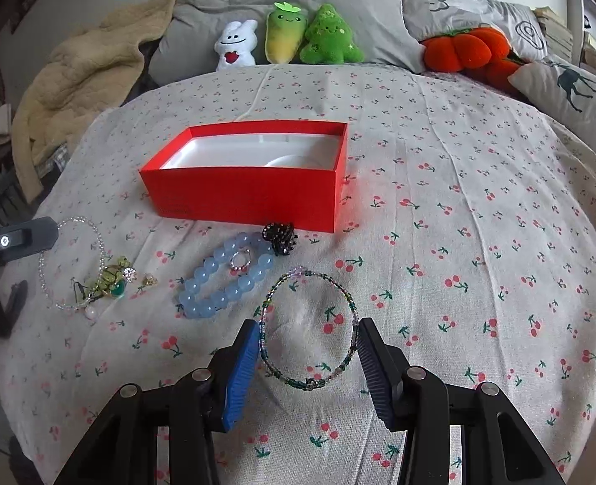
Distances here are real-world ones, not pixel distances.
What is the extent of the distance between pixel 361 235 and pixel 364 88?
1.089ft

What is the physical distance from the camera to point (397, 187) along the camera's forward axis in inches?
9.00

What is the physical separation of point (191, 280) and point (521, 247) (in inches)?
11.08

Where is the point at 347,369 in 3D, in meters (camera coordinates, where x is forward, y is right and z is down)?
(0.124, 0.026, 0.067)

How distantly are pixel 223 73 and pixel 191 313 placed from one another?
20.63 inches

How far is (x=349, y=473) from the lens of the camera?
8.3cm

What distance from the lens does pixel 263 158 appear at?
0.22 metres

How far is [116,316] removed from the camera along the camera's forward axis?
0.523 feet

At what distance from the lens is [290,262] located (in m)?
0.18

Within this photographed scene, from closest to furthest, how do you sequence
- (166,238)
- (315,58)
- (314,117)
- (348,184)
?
(166,238) → (348,184) → (314,117) → (315,58)

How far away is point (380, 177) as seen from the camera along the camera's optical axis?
245 millimetres

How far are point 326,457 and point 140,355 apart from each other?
131 millimetres

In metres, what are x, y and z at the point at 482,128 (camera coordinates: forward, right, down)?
(0.319, 0.306, -0.200)

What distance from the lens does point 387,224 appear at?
0.20 metres

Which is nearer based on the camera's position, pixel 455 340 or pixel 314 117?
pixel 455 340

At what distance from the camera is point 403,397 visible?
64 millimetres

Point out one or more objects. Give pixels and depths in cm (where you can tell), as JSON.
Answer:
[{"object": "bed", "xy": [475, 200], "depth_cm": 21.1}, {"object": "thin beaded bracelet", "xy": [308, 329]}, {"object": "pale blue bead bracelet", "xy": [229, 279]}, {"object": "red box", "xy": [245, 191], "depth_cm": 18.9}, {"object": "small ring", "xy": [241, 260]}]

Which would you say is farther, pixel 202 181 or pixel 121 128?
pixel 121 128
